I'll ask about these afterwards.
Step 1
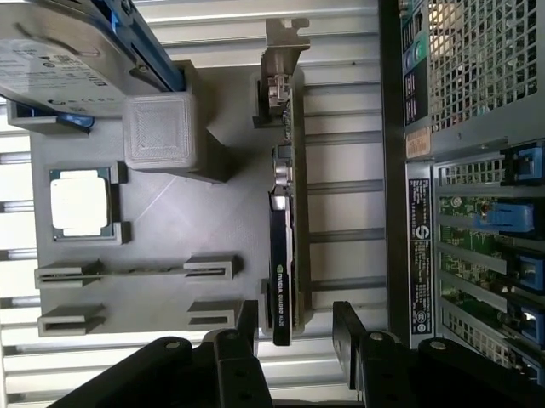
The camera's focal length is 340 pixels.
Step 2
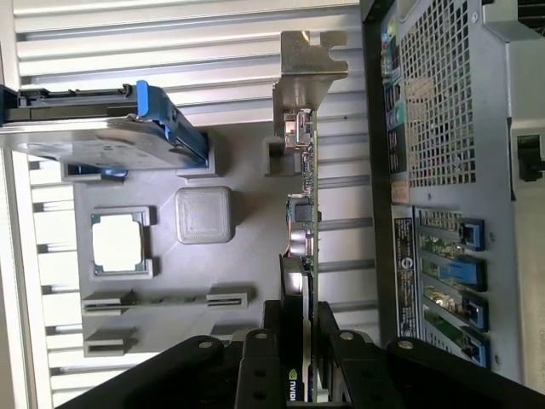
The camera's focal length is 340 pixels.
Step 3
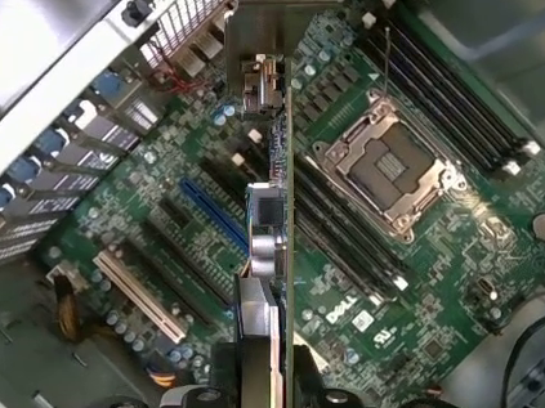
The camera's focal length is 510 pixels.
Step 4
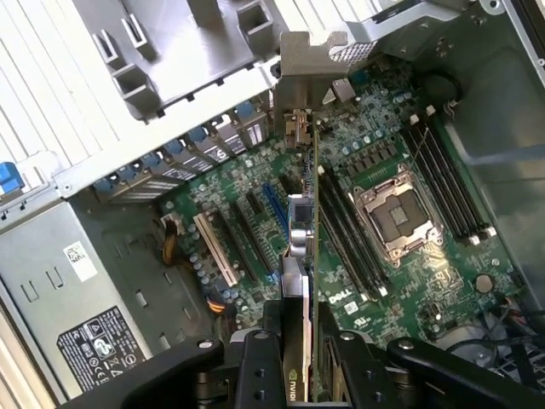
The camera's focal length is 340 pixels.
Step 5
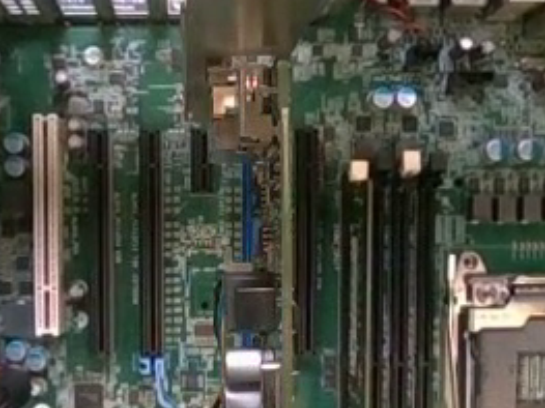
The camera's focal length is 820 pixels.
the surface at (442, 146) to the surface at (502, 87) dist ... 3 cm
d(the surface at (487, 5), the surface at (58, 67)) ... 17 cm
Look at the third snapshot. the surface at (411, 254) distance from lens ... 39 cm
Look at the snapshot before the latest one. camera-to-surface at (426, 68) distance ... 35 cm
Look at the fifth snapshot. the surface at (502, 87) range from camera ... 34 cm
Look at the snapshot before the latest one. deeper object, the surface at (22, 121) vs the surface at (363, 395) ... the surface at (22, 121)
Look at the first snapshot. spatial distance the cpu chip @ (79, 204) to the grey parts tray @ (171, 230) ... 7 cm
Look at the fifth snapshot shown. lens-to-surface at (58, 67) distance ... 32 cm
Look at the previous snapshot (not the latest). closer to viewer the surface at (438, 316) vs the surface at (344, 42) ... the surface at (344, 42)
